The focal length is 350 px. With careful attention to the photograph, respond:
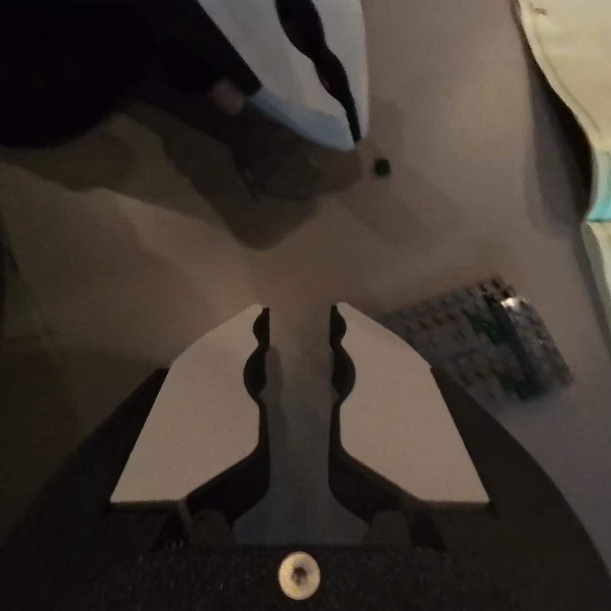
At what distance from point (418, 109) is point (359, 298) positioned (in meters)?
0.13

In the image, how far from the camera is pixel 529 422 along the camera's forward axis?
171 millimetres

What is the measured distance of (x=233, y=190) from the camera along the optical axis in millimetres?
199

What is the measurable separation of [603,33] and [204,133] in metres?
0.29

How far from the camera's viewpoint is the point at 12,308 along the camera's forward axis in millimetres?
166

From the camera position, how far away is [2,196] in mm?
185

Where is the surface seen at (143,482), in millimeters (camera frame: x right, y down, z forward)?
(-31, 34, 63)

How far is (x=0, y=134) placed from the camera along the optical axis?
0.19m

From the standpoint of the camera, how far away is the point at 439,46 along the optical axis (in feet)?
0.82

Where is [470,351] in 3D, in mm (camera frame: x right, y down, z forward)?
(84, 25, 176)

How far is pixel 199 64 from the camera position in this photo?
16.2 cm

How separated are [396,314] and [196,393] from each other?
0.409 feet

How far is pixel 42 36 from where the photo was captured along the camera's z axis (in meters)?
0.20

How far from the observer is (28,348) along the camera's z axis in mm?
161

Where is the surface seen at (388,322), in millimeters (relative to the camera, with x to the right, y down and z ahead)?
(43, 10, 180)
